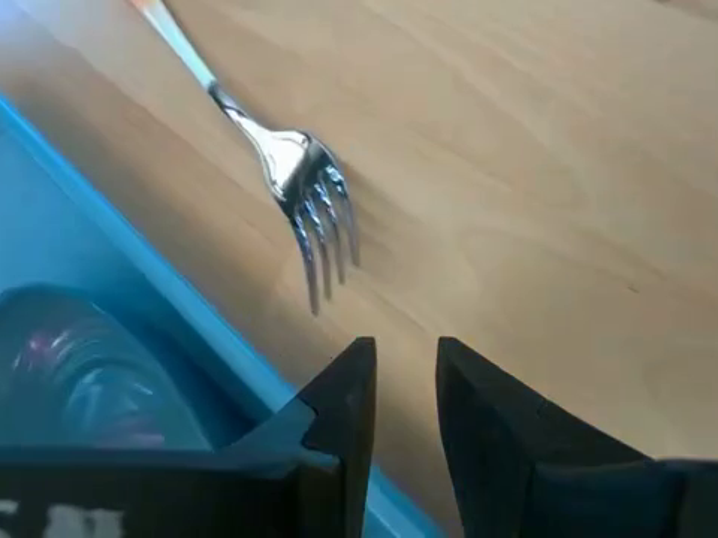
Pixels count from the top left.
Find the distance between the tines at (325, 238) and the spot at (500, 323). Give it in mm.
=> 60mm
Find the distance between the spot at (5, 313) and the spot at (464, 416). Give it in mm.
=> 211mm
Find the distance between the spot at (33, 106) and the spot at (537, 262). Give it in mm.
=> 268mm
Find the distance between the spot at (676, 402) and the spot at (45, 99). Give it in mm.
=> 293mm
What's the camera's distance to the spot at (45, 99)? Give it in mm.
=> 246mm
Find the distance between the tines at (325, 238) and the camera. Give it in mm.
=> 153mm
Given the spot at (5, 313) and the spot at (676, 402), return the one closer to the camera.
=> the spot at (676, 402)
